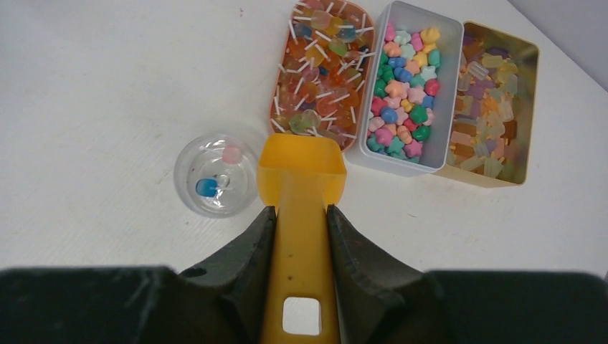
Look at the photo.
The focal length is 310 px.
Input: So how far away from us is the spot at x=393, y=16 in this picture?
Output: Approximately 381 millimetres.
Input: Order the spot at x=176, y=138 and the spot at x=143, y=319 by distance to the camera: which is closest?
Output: The spot at x=143, y=319.
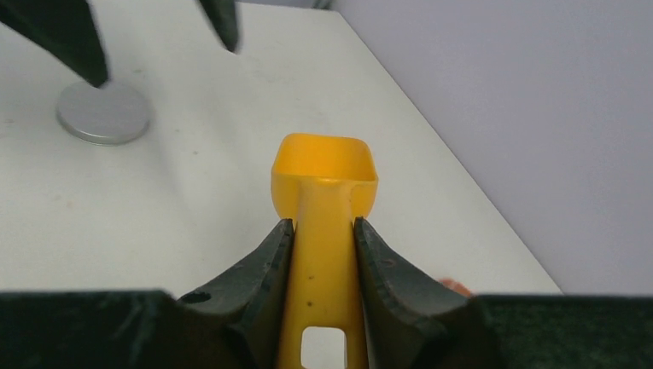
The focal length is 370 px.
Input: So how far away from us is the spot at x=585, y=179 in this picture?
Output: Approximately 495 millimetres.
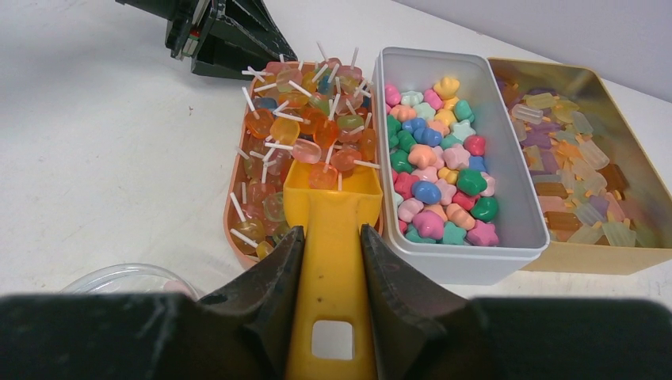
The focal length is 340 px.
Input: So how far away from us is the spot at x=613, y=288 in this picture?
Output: Approximately 261 millimetres.
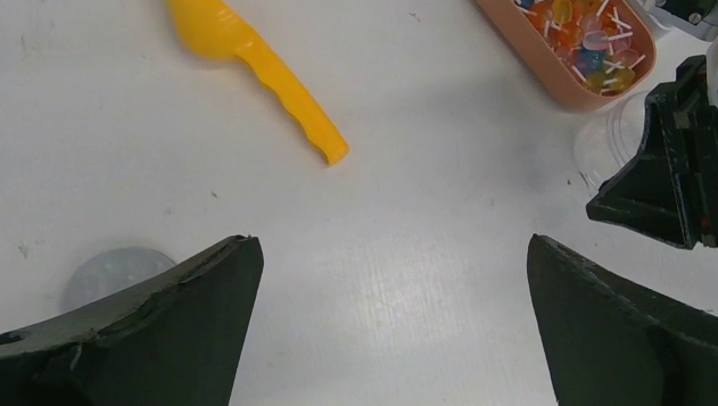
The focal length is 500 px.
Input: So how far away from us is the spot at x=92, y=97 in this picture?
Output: Approximately 397 millimetres.
